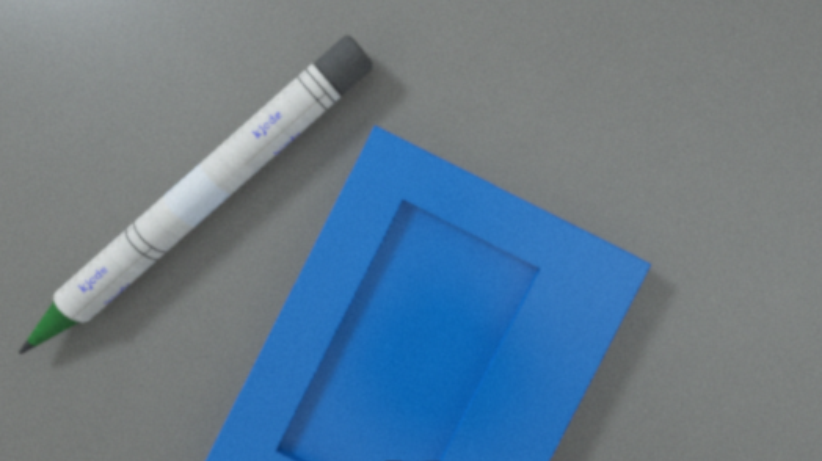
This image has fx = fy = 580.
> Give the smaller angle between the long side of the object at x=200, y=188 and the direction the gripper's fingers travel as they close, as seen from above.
43°
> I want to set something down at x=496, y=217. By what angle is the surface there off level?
0°
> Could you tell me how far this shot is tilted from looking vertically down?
4°
